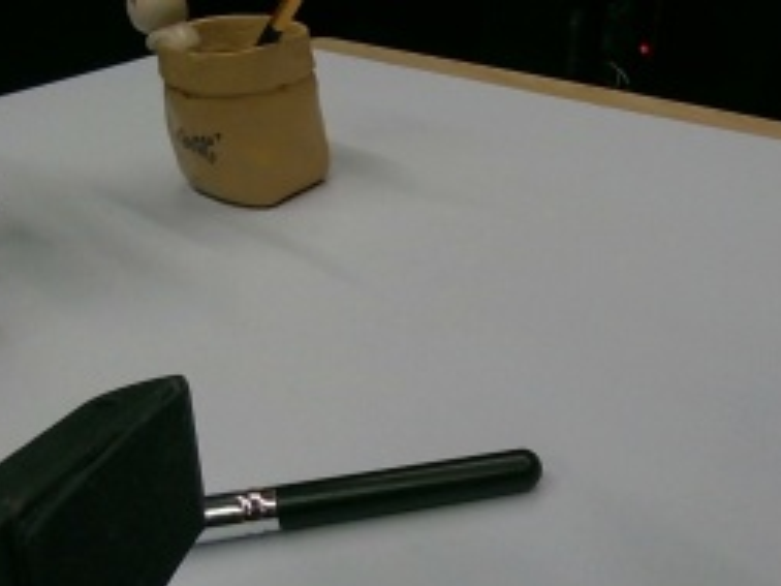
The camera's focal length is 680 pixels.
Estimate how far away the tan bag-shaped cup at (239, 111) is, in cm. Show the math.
Actual span: about 7.6 cm
Edge pixels: (167, 123), (317, 99)
Span in the image = sqrt((317 - 167)^2 + (123 - 99)^2) = 152 px
Distance = focal length * actual span / span in the image = 680 * 7.6 / 152 = 34.0 cm
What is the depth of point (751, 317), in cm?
25.9
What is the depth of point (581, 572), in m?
0.173
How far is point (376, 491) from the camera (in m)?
0.183
